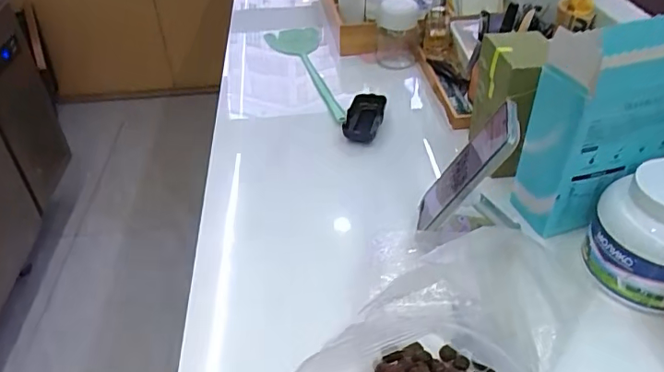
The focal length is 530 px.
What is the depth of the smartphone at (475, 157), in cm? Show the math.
Opposite edges: (518, 114), (416, 229)
Physical span across the line of sight ≈ 16.3 cm
Span in the image = √((518 − 416)² + (229 − 114)²) = 154 px
Depth = focal length × physical span / span in the image = 530 × 16.3 / 154 = 56.1 cm
